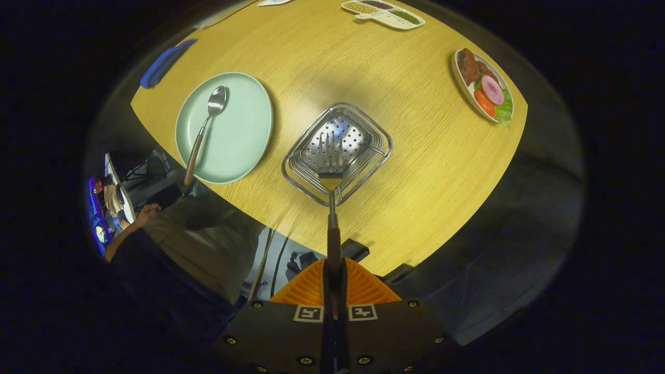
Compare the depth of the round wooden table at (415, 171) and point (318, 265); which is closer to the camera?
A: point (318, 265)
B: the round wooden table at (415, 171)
A
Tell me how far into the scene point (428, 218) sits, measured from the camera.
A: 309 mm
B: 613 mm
A
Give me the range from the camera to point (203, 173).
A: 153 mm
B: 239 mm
B
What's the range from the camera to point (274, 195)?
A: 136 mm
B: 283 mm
B
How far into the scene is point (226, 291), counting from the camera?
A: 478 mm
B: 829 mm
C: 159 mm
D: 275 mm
D
